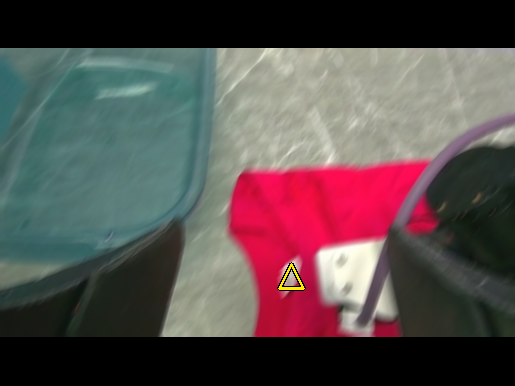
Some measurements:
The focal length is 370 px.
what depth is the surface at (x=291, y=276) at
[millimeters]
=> 376
